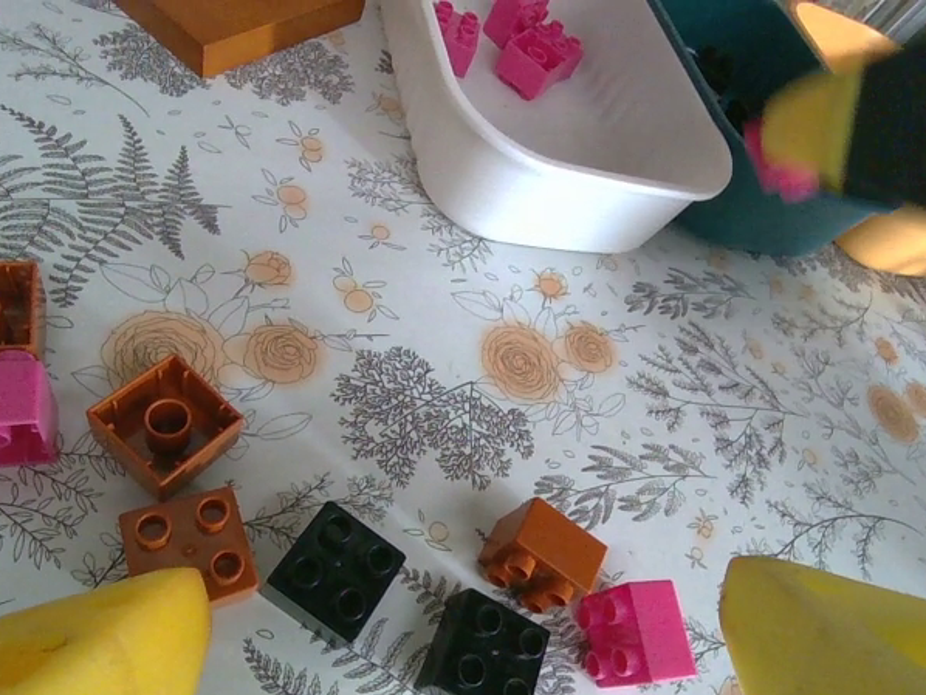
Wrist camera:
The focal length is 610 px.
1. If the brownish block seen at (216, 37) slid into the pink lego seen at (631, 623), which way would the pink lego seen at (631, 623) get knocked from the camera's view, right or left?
right
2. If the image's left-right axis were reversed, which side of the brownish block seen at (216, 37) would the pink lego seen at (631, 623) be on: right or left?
left
